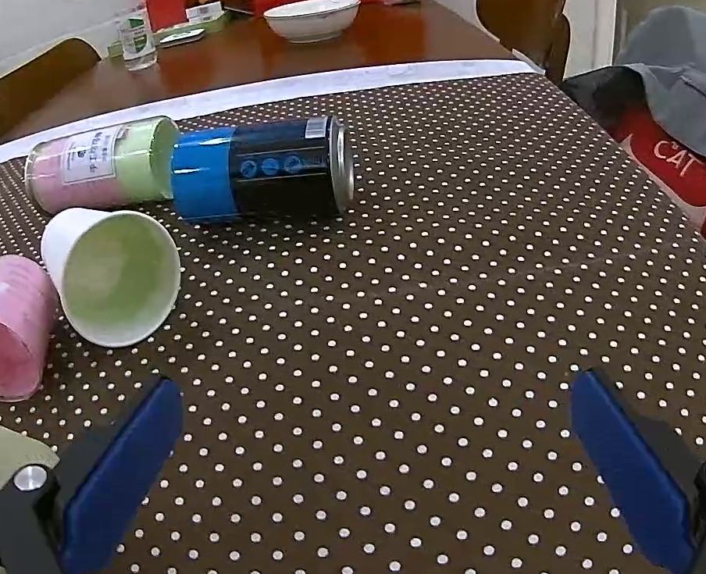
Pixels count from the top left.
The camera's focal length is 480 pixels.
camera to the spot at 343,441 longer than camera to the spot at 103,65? no
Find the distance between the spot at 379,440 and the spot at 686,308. about 184 mm
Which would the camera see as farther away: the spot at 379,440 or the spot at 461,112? the spot at 461,112
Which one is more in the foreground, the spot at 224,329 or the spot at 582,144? the spot at 224,329
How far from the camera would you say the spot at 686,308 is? about 223 mm
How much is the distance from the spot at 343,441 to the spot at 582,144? about 324 mm
